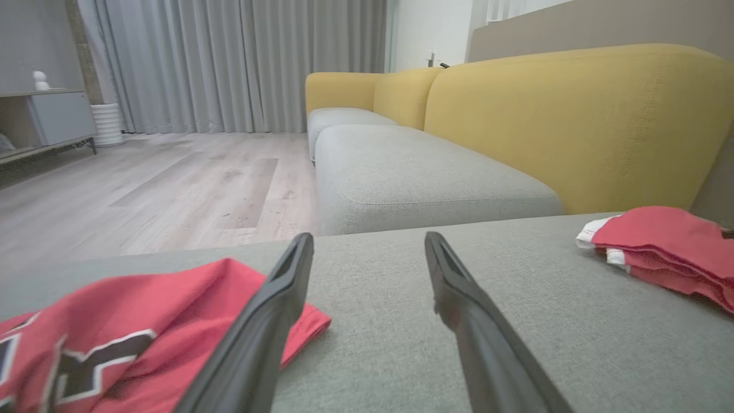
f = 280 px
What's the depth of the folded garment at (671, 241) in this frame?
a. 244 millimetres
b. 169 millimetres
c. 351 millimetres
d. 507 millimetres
a
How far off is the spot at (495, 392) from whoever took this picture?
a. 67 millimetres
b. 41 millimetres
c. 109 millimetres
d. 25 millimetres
a
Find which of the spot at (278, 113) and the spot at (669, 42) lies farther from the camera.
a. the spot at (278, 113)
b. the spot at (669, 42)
a
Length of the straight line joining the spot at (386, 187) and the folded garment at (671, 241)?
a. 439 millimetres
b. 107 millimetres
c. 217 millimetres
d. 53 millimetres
a
